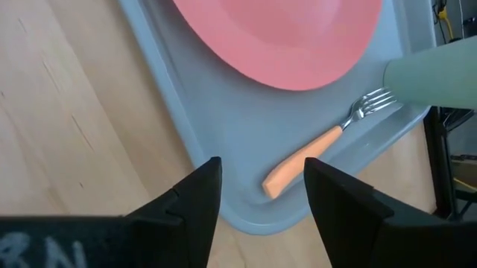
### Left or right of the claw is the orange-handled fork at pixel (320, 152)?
Right, judging by the image.

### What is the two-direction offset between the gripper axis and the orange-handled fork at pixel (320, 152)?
You'd move 7.3 cm to the right and 4.7 cm down.

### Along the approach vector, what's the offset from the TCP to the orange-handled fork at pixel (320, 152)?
12.6 cm or so.

